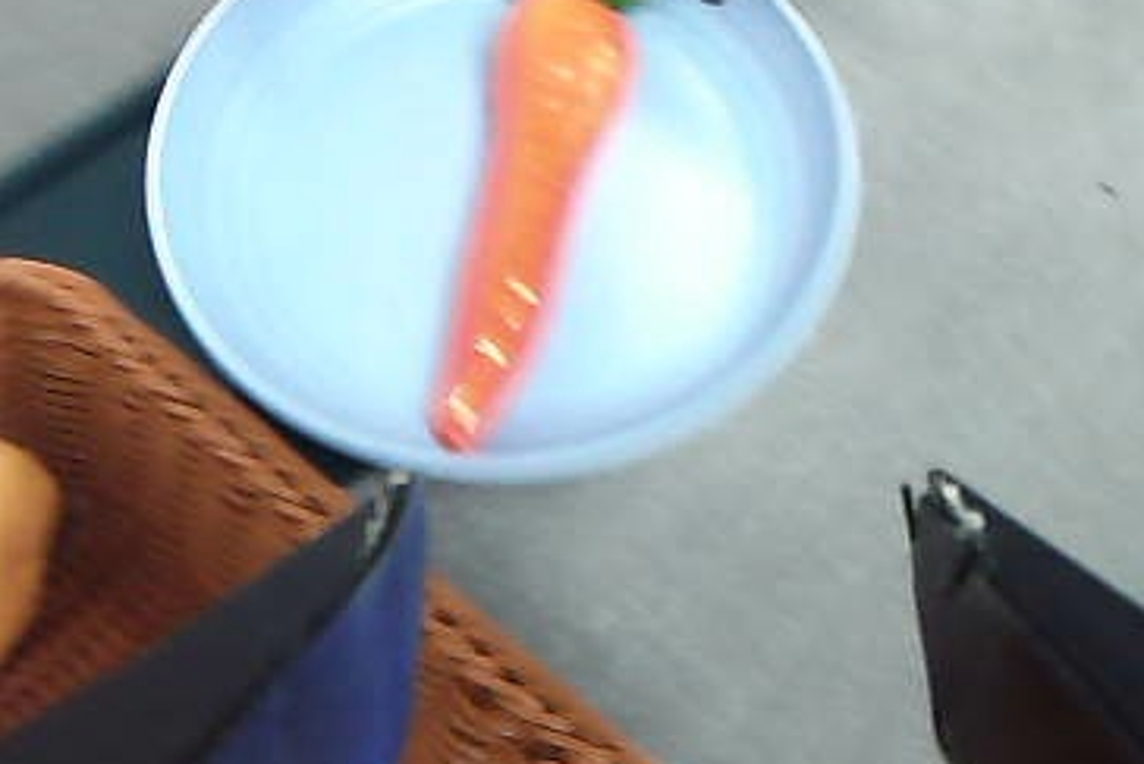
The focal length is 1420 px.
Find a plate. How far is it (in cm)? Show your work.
Position in the image: (715, 265)
Edges: (181, 54), (811, 333)
Span in the image = sqrt((811 - 181)**2 + (333 - 54)**2) = 689 px
True span ~ 21.8 cm
Distance = focal length * true span / span in the image = 1420 * 21.8 / 689 = 44.9 cm
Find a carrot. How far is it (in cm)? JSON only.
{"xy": [535, 187], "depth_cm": 45.1}
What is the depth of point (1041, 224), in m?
0.516
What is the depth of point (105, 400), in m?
0.392
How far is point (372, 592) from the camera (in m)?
0.109
